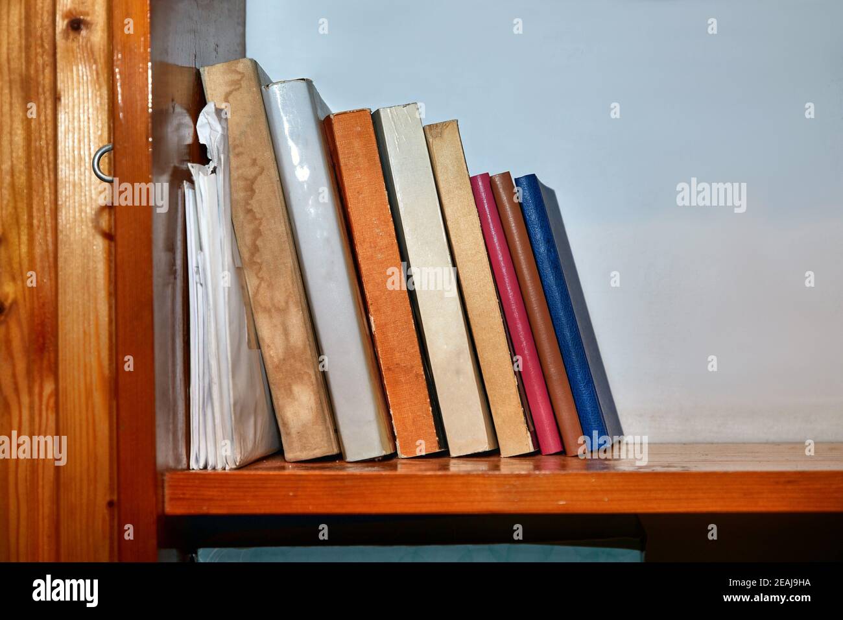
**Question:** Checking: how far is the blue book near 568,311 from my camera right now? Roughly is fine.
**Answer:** 56 cm

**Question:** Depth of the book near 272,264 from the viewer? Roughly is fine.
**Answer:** 52 cm

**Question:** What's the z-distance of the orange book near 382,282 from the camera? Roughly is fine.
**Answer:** 53 cm

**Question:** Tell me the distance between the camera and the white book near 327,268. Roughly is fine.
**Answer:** 53 cm

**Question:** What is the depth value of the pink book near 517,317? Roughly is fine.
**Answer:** 55 cm

